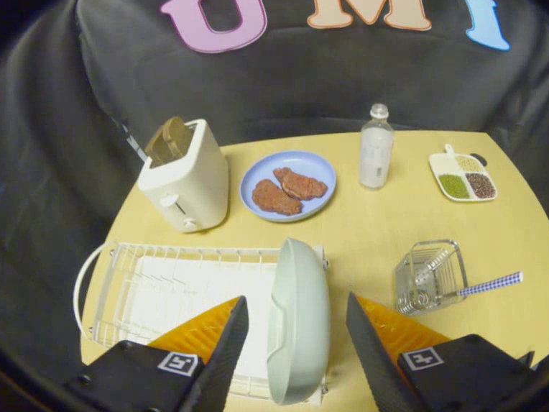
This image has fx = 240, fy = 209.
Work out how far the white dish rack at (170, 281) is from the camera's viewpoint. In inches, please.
15.6 in or so.

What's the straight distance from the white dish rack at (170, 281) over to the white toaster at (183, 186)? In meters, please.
Around 0.218 m, point to point.

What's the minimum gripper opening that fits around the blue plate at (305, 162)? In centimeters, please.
Roughly 21.0 cm.

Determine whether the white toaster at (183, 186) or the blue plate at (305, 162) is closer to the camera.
The white toaster is closer.

